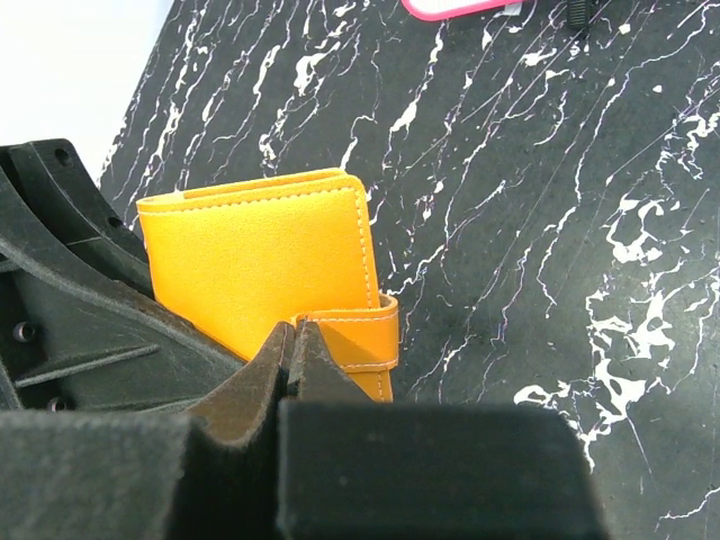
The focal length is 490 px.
farthest of point column 204, row 362 and point column 662, row 126:
point column 662, row 126
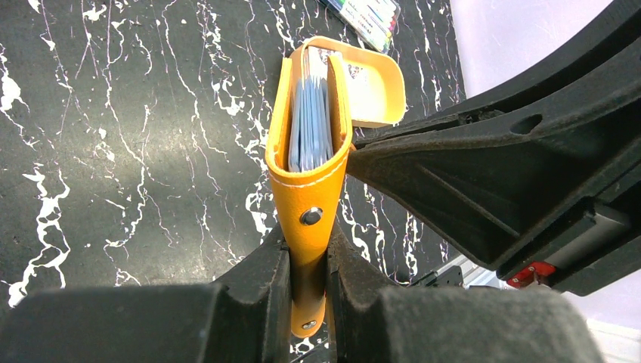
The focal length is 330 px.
farthest of point column 177, row 255 and point column 613, row 104:
point column 177, row 255
